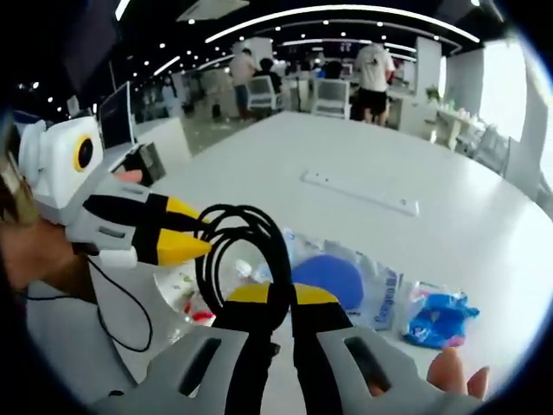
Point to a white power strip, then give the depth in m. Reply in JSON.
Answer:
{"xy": [359, 192], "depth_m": 0.399}

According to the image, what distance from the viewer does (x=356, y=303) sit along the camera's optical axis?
207 mm

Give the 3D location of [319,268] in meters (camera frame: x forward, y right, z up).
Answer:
(0.255, 0.058, -0.095)

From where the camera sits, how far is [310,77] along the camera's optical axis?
9.048ft

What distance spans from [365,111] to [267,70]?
1.619 m

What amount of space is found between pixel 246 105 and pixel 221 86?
1.846m

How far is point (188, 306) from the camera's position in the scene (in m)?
0.184

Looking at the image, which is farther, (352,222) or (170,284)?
(352,222)

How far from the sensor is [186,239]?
13.0 centimetres

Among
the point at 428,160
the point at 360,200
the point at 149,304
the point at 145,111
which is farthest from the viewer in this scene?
the point at 145,111

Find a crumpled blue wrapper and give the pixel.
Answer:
(436, 313)

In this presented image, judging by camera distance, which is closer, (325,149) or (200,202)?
(200,202)

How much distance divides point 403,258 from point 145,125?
2787 mm

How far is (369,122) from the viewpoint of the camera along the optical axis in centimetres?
217.9

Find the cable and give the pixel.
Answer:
[276, 246]

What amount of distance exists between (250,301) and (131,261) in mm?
95

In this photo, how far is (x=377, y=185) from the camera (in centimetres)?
41.4

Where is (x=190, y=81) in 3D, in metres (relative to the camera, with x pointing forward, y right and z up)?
(3.787, -2.469, 3.366)

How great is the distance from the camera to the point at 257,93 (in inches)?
95.45

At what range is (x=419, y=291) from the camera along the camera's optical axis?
0.202 metres
